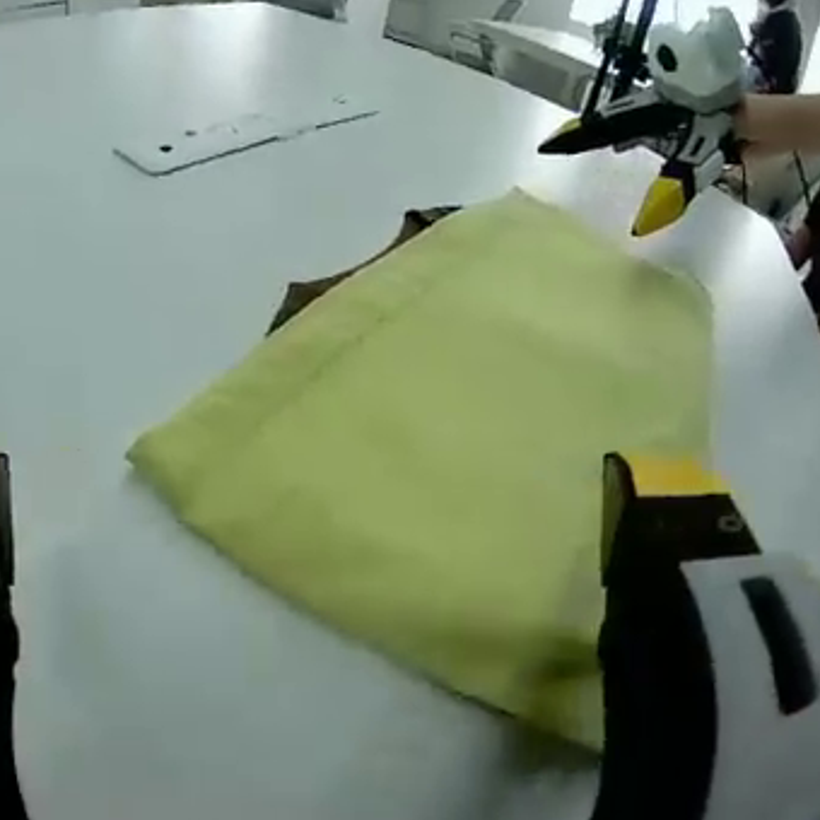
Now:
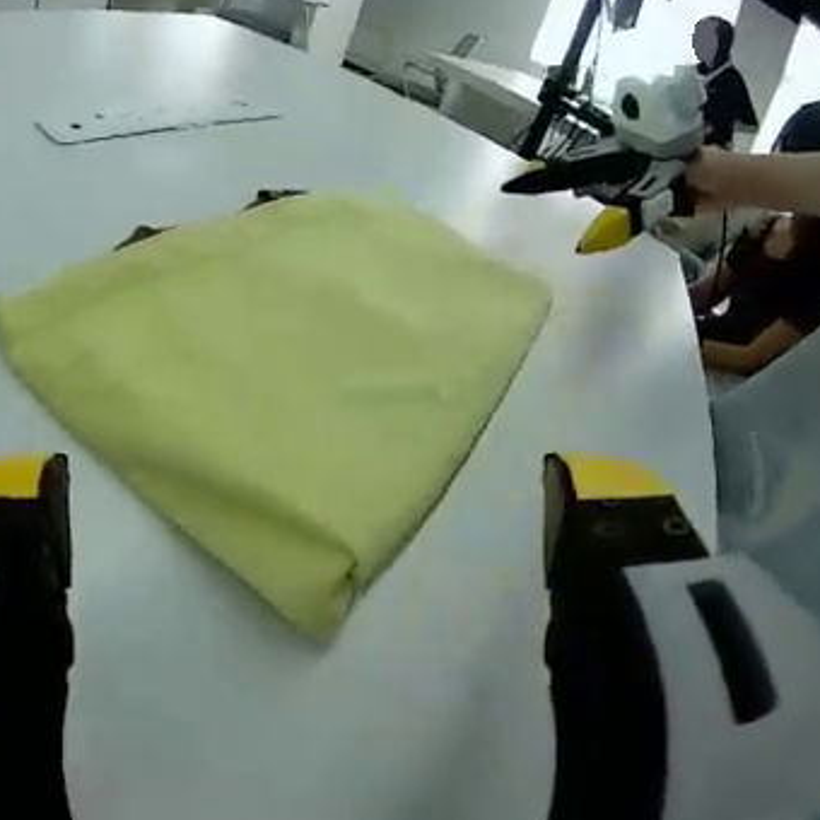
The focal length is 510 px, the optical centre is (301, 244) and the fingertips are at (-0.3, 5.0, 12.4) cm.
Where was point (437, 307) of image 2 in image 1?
[632, 336]
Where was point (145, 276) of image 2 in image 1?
[327, 355]
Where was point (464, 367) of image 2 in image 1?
[674, 406]
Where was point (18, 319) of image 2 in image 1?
[184, 455]
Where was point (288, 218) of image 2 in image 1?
[459, 246]
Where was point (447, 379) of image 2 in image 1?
[661, 419]
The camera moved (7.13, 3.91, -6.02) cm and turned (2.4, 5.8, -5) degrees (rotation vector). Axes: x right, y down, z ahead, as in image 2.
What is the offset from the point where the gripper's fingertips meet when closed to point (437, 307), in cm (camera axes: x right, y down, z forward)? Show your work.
Same point in image 1: (632, 336)
Lens distortion: too large to triangulate
Estimated depth ≈ 33.3 cm
Right of the camera ≈ 9.2 cm
Down from the camera ≈ 4.2 cm
From the fingertips = (right, down, depth) - fingertips = (9.2, 4.2, 33.3) - (-0.3, 5.0, 12.4) = (9.5, -0.8, 20.9) cm
If I closed now, would that point be between the fingertips? no
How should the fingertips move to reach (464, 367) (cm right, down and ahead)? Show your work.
Same point in image 1: (674, 406)
Lens distortion: too large to triangulate
Estimated depth ≈ 28.5 cm
Right of the camera ≈ 9.6 cm
Down from the camera ≈ 7.3 cm
From the fingertips = (right, down, depth) - fingertips = (9.6, 7.3, 28.5) - (-0.3, 5.0, 12.4) = (9.9, 2.3, 16.1) cm
If I closed now, would that point be between the fingertips? no
